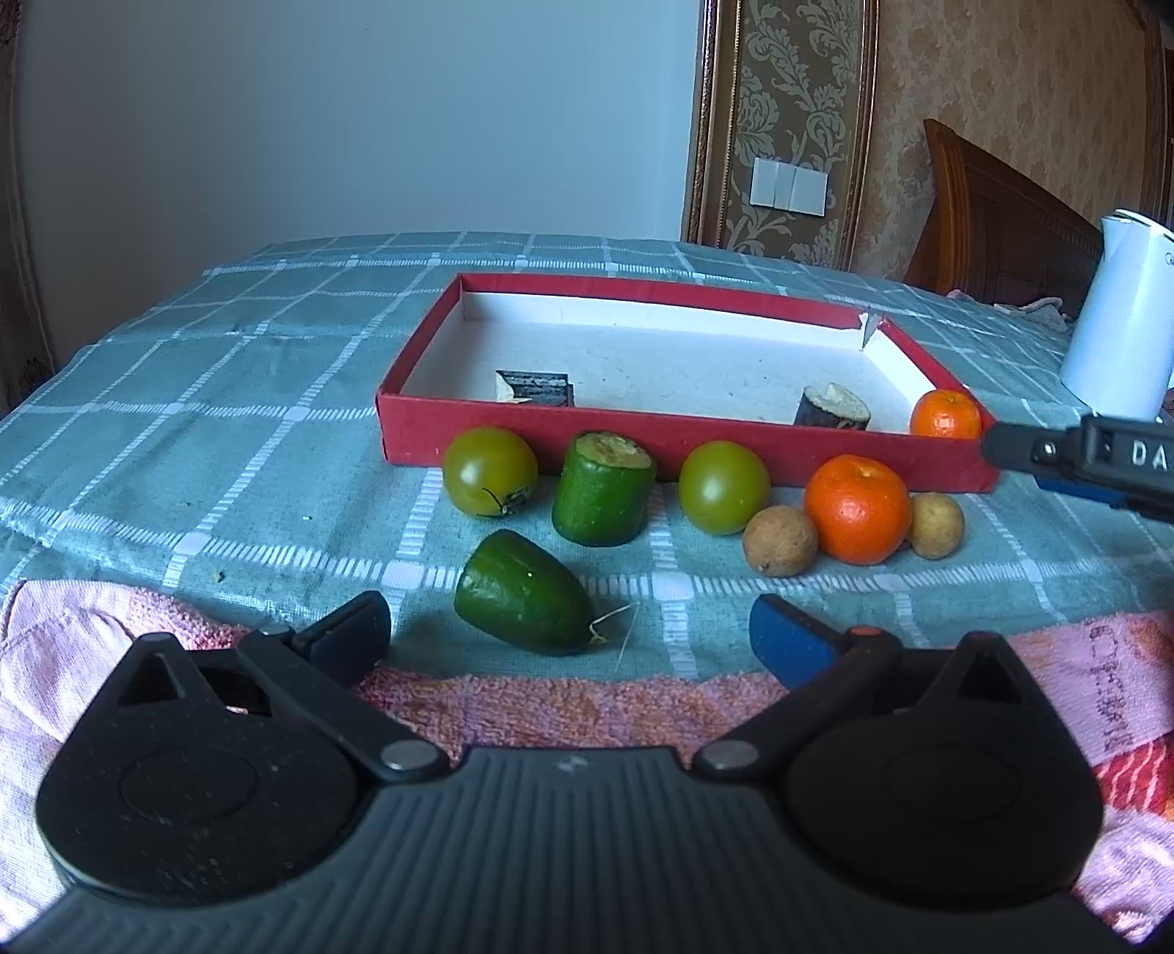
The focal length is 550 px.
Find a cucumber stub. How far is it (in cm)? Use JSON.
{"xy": [609, 475], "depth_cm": 18.1}
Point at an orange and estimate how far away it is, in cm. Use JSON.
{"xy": [858, 505], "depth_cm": 17.5}
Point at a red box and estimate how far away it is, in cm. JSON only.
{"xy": [670, 339], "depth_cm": 35.0}
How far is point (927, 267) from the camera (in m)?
0.971
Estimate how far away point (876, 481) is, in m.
0.179
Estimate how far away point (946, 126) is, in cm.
83.8
